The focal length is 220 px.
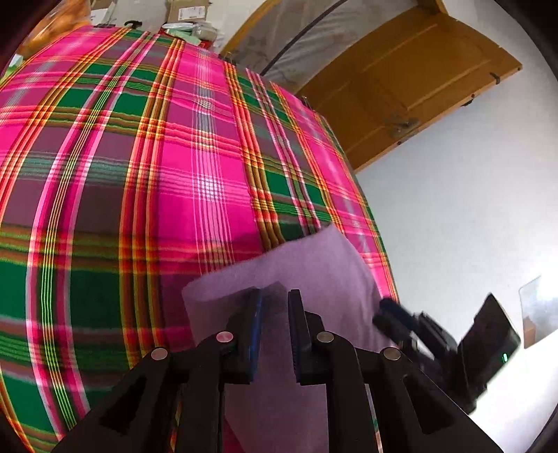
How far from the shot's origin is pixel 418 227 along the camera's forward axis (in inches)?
42.10

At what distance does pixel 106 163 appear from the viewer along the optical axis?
0.421 feet

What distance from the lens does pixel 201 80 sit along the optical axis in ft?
0.847

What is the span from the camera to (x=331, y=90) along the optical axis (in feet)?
4.204

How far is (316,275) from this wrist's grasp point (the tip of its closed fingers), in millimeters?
48

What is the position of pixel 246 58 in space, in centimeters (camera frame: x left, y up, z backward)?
(23.2, 133.8, -115.3)

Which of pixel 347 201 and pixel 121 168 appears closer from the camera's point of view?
pixel 121 168

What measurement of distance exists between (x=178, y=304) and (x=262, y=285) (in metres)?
0.061

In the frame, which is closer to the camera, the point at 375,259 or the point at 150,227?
the point at 150,227

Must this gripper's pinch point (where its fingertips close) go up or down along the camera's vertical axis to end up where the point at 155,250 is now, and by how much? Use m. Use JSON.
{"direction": "up", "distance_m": 0.027}

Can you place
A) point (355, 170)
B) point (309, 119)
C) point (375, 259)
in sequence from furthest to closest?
point (355, 170)
point (309, 119)
point (375, 259)

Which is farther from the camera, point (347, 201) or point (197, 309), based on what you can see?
point (347, 201)

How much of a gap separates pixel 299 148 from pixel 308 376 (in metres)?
0.364

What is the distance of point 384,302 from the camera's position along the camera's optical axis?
203 mm

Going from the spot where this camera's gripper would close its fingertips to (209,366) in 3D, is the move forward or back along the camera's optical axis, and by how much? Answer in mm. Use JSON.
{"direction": "back", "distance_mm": 68}

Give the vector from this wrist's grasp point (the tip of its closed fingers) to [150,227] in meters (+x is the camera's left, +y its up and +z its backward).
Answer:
(0.094, 0.044, -0.010)

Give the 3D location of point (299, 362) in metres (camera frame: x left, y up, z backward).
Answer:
(-0.008, -0.044, -0.068)

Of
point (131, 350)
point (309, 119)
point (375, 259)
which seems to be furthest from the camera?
point (309, 119)

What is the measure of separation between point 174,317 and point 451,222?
4.314ft

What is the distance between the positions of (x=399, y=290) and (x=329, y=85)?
1.536 meters

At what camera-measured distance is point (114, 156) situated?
135mm

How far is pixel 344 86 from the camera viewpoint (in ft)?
3.895

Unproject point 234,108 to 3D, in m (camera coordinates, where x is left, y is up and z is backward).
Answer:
(0.066, 0.201, -0.280)

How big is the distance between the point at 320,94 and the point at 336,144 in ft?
3.994

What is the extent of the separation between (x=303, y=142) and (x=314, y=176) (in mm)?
93

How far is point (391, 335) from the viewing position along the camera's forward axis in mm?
167

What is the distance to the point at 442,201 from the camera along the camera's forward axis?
0.954 metres
